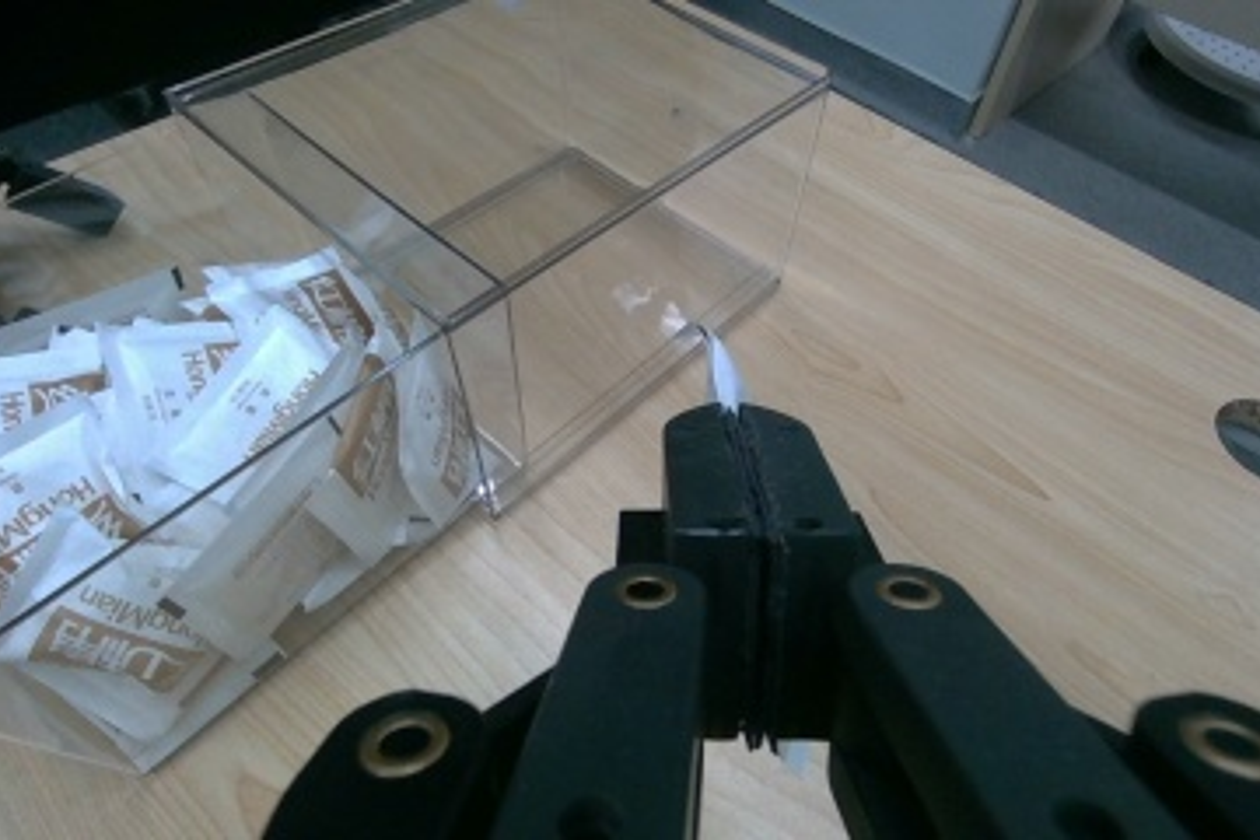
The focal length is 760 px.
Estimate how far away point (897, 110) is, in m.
1.551
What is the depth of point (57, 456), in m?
0.215
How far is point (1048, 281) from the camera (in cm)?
39.4
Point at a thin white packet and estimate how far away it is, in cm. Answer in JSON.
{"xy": [239, 411], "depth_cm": 24.5}
